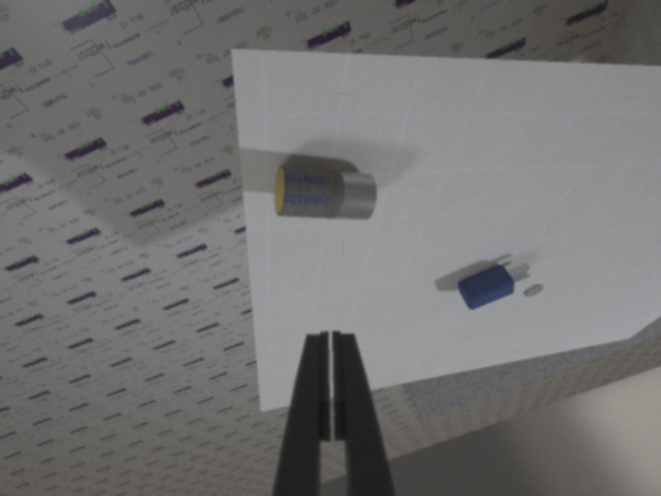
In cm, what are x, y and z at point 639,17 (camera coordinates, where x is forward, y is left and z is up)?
(82.9, -72.1, 53.7)

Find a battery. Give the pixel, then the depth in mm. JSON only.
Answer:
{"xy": [324, 194], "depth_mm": 178}

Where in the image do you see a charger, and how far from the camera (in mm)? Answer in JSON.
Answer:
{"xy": [491, 284], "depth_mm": 297}

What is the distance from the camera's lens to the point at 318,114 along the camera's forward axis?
17.1 cm

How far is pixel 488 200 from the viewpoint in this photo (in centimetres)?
24.7

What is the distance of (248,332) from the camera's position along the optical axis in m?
1.489

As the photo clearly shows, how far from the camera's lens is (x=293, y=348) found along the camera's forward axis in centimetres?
33.5

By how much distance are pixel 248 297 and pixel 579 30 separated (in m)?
1.235

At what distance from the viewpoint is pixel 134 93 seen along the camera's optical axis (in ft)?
2.400

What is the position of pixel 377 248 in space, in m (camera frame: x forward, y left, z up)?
(0.256, -0.034, 0.000)

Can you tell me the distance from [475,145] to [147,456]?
9.163ft

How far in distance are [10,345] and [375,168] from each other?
154.0cm

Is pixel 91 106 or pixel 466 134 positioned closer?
pixel 466 134

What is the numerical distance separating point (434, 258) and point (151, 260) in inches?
39.61

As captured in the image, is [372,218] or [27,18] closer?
[372,218]

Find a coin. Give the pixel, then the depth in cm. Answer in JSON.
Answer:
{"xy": [533, 289], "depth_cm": 35.9}

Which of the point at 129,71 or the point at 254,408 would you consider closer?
the point at 129,71

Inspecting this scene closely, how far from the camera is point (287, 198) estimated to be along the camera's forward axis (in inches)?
6.77

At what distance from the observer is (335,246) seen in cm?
24.4

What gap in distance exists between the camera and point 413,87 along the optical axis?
0.566 feet
